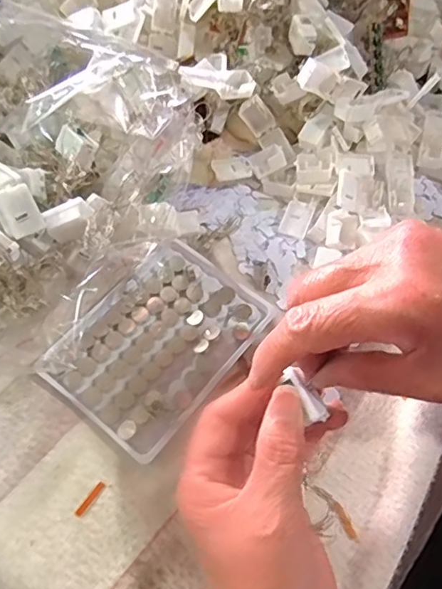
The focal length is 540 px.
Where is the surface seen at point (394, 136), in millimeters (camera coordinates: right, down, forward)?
(129, -117, 409)

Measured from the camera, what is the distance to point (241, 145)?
424 millimetres

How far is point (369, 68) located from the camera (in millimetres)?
427

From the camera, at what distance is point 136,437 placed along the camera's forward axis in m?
0.311

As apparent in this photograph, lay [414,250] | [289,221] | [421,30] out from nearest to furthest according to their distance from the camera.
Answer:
[414,250] < [289,221] < [421,30]

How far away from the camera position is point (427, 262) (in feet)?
0.647

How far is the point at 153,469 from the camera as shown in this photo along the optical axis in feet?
1.014

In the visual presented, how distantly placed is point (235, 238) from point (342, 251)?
0.250ft

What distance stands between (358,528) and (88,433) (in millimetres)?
164

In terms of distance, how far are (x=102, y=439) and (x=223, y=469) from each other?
99 millimetres

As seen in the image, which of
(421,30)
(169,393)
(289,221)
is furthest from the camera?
(421,30)

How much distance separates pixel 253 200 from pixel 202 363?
0.145 meters

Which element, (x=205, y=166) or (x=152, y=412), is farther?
(x=205, y=166)

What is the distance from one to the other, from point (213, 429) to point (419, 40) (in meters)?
0.412

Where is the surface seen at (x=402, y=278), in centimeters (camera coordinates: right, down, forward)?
(6.4, -0.5, 19.4)

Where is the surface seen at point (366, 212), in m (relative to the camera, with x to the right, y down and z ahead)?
(0.104, -0.058, 0.390)

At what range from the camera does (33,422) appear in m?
0.314

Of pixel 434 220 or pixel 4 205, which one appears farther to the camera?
pixel 434 220

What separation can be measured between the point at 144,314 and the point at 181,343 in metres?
0.032

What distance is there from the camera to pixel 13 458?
0.304 m

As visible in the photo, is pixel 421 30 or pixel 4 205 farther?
pixel 421 30

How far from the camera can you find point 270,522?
220 mm

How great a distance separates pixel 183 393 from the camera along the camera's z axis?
12.62 inches
